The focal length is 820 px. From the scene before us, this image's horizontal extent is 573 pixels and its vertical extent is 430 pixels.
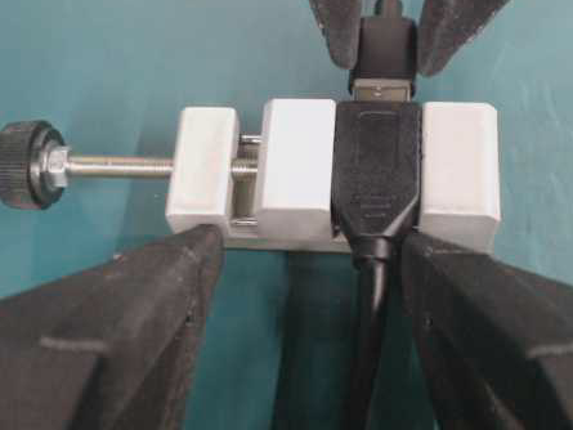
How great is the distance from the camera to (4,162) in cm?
16.6

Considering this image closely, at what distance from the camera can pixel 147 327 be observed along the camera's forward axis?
111mm

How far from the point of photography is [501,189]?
0.179 m

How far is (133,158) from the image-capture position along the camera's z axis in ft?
0.560

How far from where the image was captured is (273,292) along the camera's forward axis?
0.173 metres

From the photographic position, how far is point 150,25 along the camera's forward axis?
0.669ft

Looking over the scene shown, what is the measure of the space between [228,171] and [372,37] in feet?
0.136

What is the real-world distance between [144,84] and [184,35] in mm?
17

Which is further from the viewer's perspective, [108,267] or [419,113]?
[419,113]

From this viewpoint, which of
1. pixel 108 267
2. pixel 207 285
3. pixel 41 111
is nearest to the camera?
pixel 108 267

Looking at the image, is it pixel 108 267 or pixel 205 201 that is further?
pixel 205 201

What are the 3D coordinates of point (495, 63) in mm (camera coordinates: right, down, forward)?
(49, -35, 192)

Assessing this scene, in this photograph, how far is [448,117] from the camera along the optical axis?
6.35 inches

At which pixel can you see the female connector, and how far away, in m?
(379,161), 0.159 m

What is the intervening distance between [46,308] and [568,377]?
64mm

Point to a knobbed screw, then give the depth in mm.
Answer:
(28, 166), 166 mm

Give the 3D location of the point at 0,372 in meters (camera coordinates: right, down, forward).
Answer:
(-0.031, 0.017, 0.090)

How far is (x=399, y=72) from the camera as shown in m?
0.168
